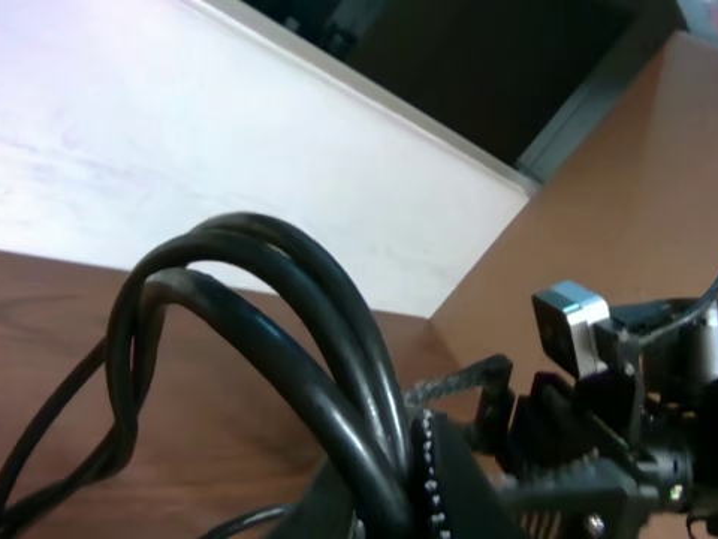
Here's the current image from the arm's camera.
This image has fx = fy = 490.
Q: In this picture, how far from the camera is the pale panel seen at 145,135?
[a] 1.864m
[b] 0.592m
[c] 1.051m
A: b
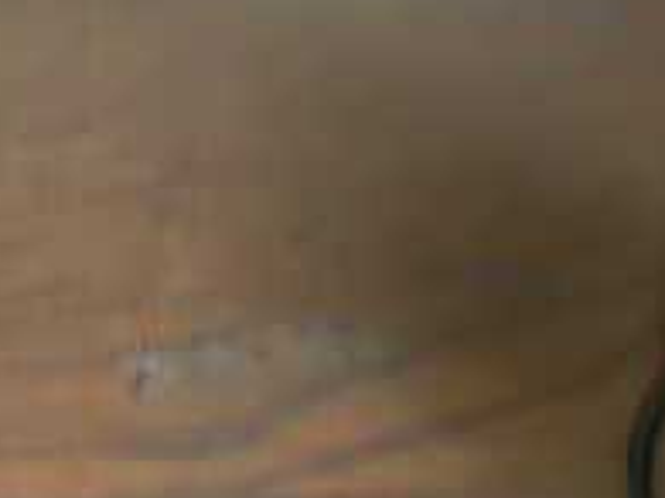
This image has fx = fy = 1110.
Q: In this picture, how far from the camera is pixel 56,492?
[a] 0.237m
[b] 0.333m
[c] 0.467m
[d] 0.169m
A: b
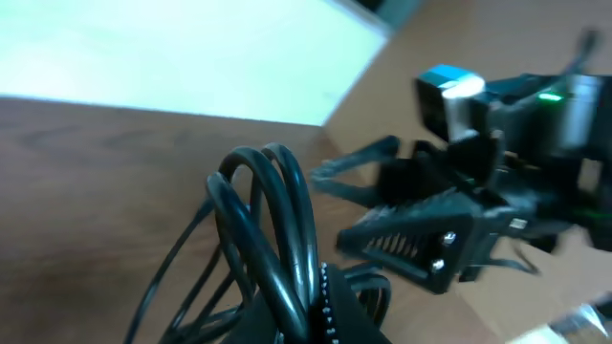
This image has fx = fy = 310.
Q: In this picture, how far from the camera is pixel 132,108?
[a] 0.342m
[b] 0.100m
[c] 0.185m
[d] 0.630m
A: d
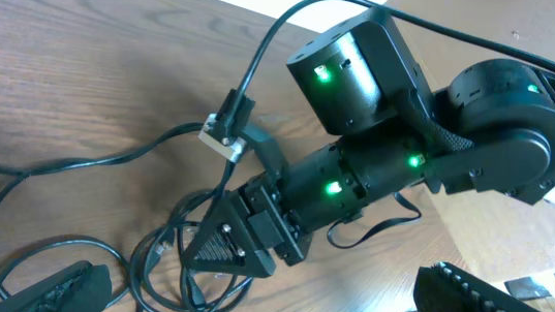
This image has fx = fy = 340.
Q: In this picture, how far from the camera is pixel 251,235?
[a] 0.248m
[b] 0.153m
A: a
